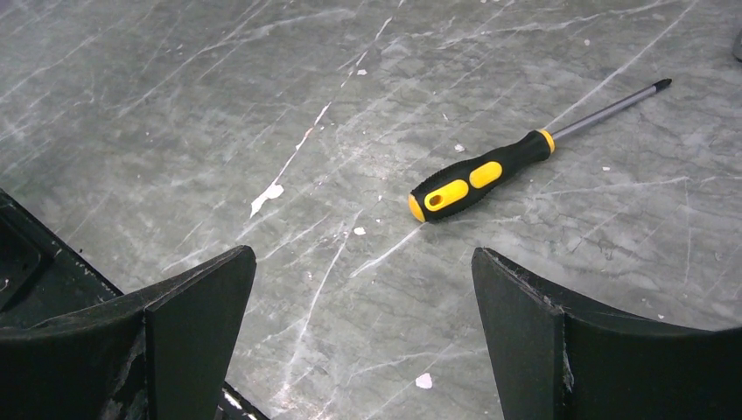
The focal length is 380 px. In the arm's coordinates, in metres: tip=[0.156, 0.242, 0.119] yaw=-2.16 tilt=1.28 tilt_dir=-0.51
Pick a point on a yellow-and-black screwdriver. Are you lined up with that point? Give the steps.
Yellow-and-black screwdriver: pixel (462, 183)
Going straight down, the gripper lands at: (410, 300)
Gap right in the image ≈ 0.040 m
Gap up in the image ≈ 0.066 m
Image right, in the arm's axes = (cos(yaw), sin(yaw)) = (cos(-2.16), sin(-2.16)) = (-0.556, -0.831)
Image up, in the arm's axes = (-sin(yaw), cos(yaw)) = (0.831, -0.556)
Move = gap right · image right + gap up · image up = 0.040 · (-0.556, -0.831) + 0.066 · (0.831, -0.556) = (0.033, -0.070) m
New position = tip + move = (0.156, 0.242) + (0.033, -0.070) = (0.189, 0.172) m
Length of the move = √(0.033² + (-0.070)²) = 0.077 m
Lined up (within 0.02 m)? 0.077 ≥ 0.02, so no
